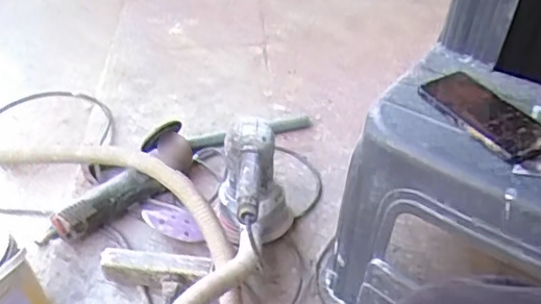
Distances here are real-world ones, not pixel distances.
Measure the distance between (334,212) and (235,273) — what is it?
0.301 m

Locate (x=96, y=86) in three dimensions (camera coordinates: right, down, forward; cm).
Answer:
(-40.5, -15.2, 139.9)

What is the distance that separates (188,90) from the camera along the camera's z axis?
142.4 centimetres

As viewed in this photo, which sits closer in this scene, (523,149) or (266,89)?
(523,149)

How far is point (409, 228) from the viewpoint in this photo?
38.88 inches

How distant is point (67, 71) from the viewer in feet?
4.819

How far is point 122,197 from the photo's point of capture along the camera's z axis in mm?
1032

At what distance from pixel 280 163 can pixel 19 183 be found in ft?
1.649

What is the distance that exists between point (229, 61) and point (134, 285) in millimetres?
702

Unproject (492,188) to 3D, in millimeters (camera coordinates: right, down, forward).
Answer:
(234, 39, 626)

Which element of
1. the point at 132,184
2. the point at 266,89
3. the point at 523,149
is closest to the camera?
the point at 523,149

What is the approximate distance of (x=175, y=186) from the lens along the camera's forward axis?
38.43 inches

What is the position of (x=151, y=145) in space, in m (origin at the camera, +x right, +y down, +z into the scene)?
(-0.222, -0.013, 1.122)

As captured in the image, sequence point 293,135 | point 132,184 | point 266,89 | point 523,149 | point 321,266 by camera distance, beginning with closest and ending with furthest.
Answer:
point 523,149 → point 321,266 → point 132,184 → point 293,135 → point 266,89

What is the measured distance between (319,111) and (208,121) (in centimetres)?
23.9

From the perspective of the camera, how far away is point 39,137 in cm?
124.0

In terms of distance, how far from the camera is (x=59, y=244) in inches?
40.01

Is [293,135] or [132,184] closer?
[132,184]

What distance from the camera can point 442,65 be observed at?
2.657ft

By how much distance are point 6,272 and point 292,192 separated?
50.1cm

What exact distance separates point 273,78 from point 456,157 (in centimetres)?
80.9

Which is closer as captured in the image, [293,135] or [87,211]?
[87,211]

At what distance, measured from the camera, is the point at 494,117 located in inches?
27.36
